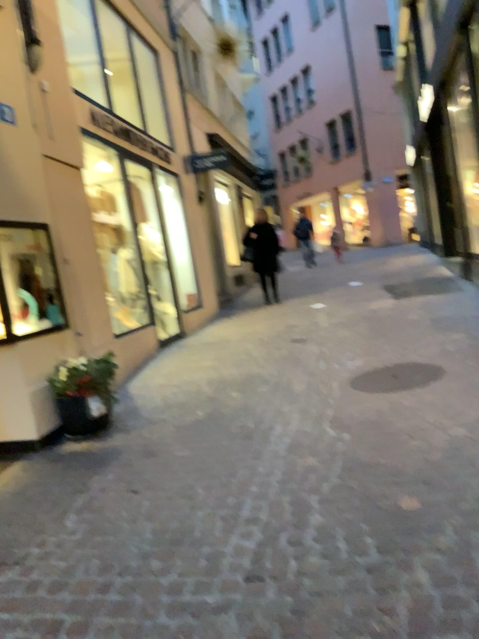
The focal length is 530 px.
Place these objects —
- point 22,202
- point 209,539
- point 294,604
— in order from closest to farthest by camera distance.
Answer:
point 294,604, point 209,539, point 22,202

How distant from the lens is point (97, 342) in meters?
4.89

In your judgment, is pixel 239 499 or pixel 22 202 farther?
pixel 22 202

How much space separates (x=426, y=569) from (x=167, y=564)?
1.06m

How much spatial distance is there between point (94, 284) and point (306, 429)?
8.33ft

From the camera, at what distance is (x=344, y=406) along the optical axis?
12.4 ft

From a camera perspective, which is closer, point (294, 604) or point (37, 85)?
point (294, 604)

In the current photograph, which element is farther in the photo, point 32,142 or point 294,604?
point 32,142

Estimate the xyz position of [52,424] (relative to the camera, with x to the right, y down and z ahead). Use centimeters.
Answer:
(-141, 85, 407)

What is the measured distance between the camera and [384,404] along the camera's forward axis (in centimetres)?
364

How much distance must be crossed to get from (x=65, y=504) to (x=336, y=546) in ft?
5.25

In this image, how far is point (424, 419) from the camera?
3.23 m

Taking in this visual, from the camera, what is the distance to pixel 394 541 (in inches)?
83.4

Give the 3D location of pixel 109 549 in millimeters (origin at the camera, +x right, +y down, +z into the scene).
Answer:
(-593, 1090, 2467)

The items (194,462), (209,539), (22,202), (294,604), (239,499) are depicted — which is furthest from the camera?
(22,202)

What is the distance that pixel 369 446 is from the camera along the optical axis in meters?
3.03

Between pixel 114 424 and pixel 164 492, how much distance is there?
54.4 inches

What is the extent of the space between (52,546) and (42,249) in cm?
260

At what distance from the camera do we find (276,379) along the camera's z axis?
478 cm

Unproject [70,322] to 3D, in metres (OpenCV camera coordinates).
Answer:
(-1.46, 0.08, 4.63)

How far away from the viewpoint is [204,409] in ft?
14.0

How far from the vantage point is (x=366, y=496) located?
98.3 inches

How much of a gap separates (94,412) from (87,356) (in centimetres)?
54
